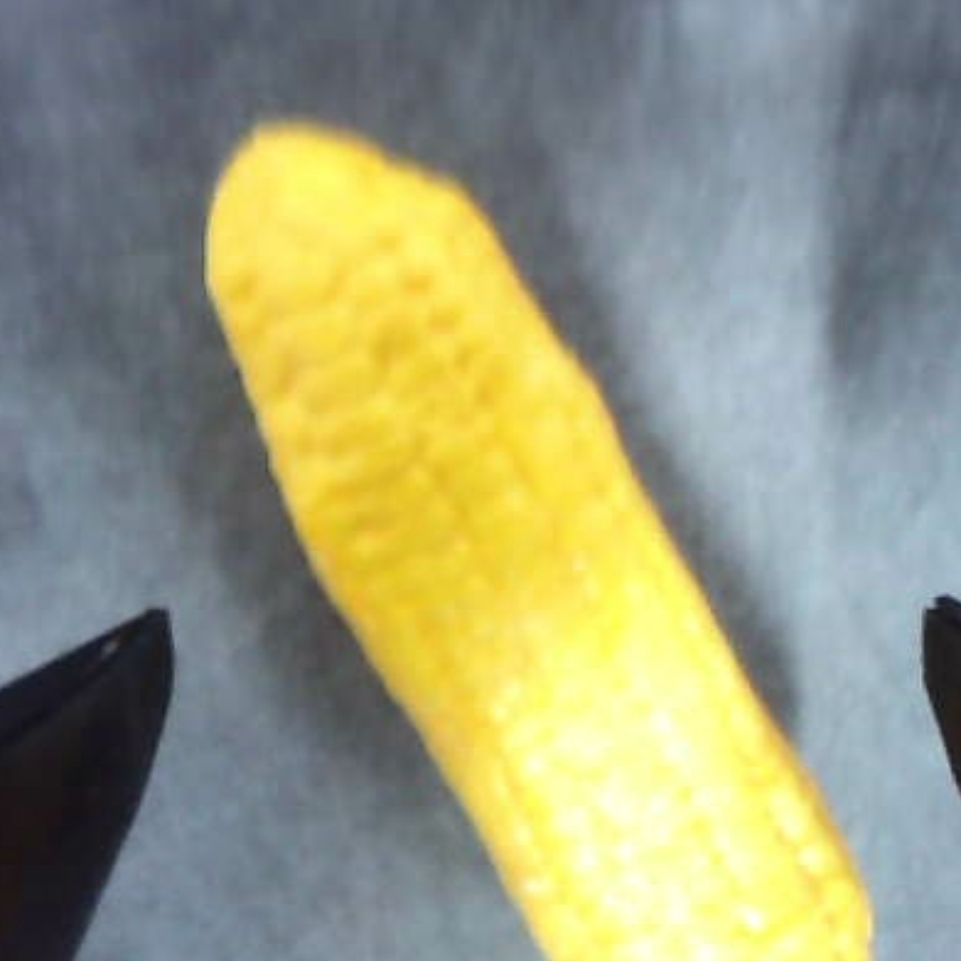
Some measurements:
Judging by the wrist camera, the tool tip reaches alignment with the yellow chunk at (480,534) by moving up.
